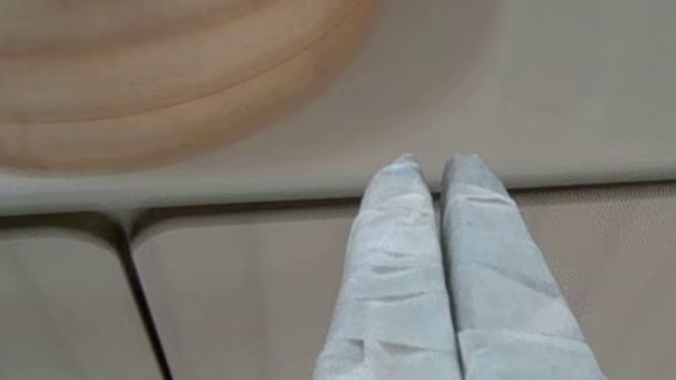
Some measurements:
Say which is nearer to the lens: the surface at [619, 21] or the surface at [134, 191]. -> The surface at [134, 191].
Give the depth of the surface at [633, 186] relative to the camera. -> Approximately 15.2 in.
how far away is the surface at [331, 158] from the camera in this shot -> Approximately 14.7 in.
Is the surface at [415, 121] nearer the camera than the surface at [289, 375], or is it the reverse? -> The surface at [415, 121].
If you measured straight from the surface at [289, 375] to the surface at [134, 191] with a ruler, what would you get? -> Approximately 7.5 in.
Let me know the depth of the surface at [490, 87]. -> Approximately 15.9 in.
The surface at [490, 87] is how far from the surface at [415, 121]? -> Approximately 1.8 in.
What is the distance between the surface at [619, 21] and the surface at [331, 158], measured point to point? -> Approximately 7.4 in.
